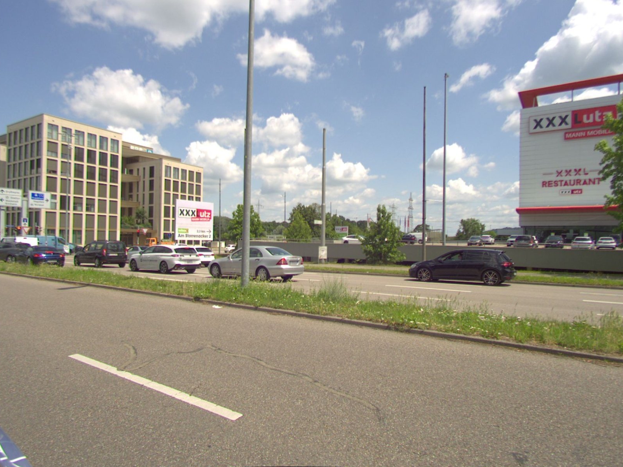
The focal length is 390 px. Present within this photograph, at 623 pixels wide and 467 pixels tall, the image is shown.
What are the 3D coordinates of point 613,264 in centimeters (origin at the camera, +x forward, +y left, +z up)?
(2422, -1813, -181)

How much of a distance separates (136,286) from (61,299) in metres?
1.85

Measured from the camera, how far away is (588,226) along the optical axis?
224 feet

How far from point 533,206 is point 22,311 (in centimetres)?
7991

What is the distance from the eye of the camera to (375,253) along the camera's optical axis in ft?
91.4

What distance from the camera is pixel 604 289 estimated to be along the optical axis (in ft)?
47.9

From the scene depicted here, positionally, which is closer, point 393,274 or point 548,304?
point 548,304

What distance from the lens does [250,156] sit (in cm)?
936

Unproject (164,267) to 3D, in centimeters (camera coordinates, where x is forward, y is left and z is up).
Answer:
(1866, 721, -164)

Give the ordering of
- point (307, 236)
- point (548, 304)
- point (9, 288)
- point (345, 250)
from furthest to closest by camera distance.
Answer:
point (307, 236)
point (345, 250)
point (9, 288)
point (548, 304)

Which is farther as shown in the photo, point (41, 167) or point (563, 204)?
point (41, 167)

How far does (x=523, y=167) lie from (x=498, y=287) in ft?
224

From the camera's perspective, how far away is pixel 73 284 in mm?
12316

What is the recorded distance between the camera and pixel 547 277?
17.3 metres

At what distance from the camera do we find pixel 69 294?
1014cm

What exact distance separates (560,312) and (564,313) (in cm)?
6

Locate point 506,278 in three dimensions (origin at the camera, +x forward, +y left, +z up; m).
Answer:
(15.31, -7.48, -1.66)

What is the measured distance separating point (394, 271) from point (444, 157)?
43.5 feet

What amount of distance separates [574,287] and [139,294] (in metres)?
15.6

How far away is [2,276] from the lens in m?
15.5

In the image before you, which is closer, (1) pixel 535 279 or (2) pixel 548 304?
(2) pixel 548 304

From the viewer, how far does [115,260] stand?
2349 centimetres

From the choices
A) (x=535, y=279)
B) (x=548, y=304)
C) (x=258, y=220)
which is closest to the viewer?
(x=548, y=304)
